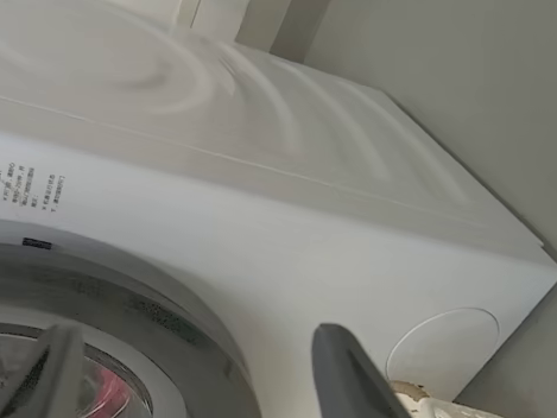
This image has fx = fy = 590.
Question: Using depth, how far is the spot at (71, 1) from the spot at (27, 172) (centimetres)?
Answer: approximately 38 cm

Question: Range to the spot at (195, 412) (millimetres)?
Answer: approximately 481 mm

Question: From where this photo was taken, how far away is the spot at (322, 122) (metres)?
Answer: approximately 0.66 m

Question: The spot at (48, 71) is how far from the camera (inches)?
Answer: approximately 18 in

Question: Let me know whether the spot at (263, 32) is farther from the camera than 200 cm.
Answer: no

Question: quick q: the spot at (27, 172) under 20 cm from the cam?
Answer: no

